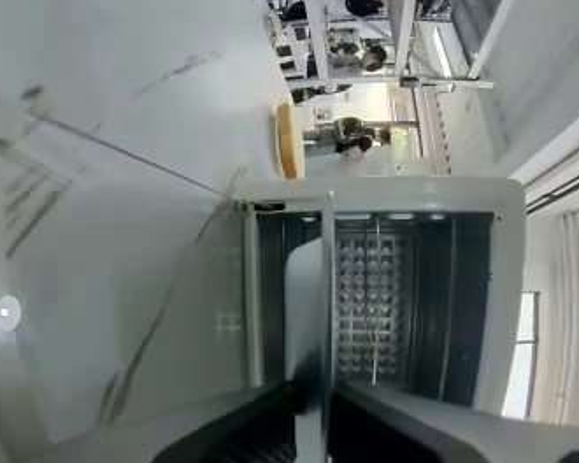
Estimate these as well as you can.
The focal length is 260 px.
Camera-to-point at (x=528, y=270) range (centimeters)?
336
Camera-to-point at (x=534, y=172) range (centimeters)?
182
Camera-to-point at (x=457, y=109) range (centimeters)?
344
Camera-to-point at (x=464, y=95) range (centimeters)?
313
